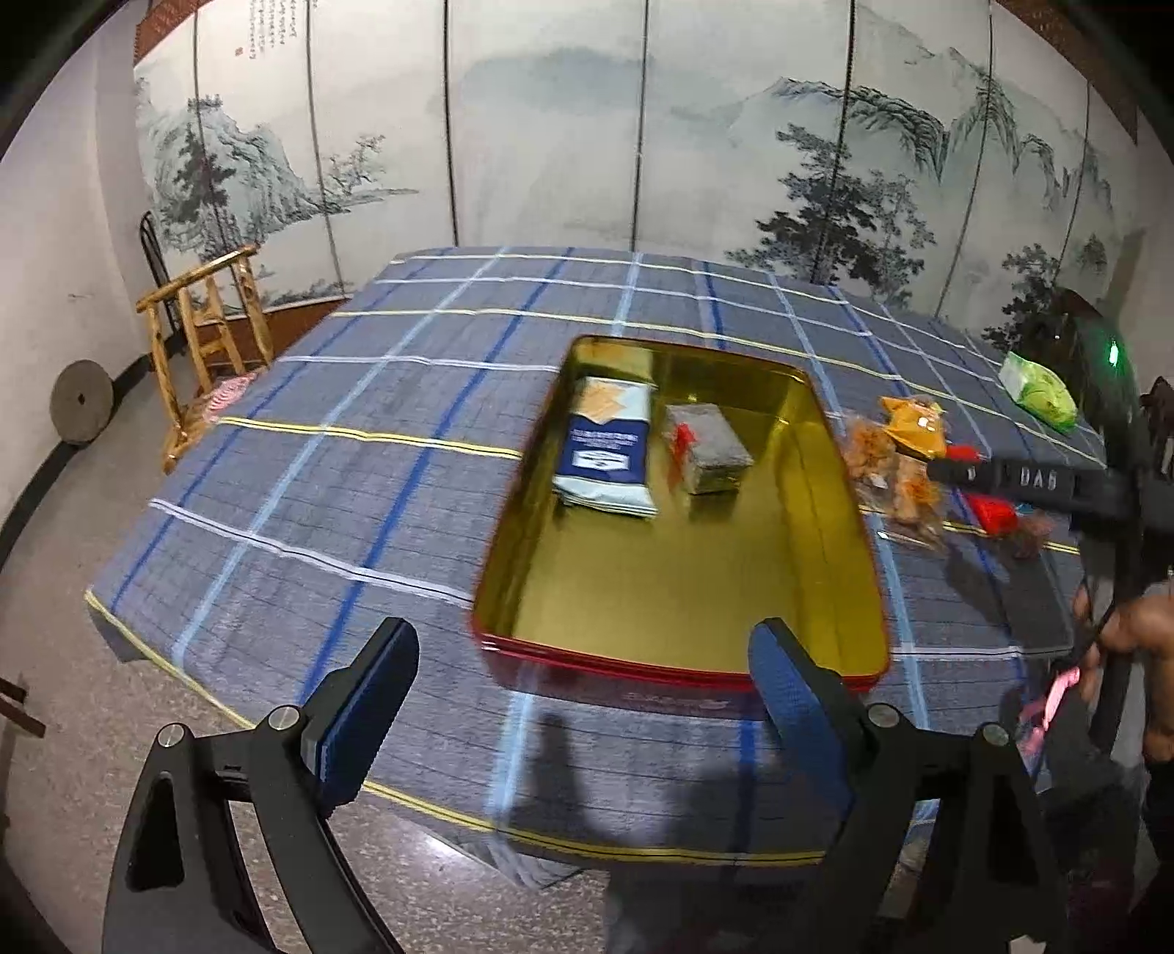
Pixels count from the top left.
1. Assuming identical actual sizes, which would cover fewer pixels: the dark grey snack block at column 708, row 446 or the painted folding screen?
[A] the painted folding screen [B] the dark grey snack block
A
2. To bring the camera into contact with one of the painted folding screen or the dark grey snack block at column 708, row 446, which needs more travel?
[A] the painted folding screen [B] the dark grey snack block
A
3. Is pulling the blue-and-white cracker pack to the right in the photo a way to move it away from the orange packet at column 914, row 425?
[A] no [B] yes
A
4. Split the photo with one vertical cut so the blue-and-white cracker pack and the orange packet at column 914, row 425 land in different parts: is the blue-and-white cracker pack in the left or right part?
[A] right [B] left
B
5. Suppose the image is mirrored top-to-bottom; is the orange packet at column 914, row 425 then positioned lower in it than the painted folding screen?
[A] yes [B] no
B
6. A caption banner slides in from one edge of the photo. From which edge, top or bottom, must it come to cover the painted folding screen before the blue-and-white cracker pack?
[A] bottom [B] top
B
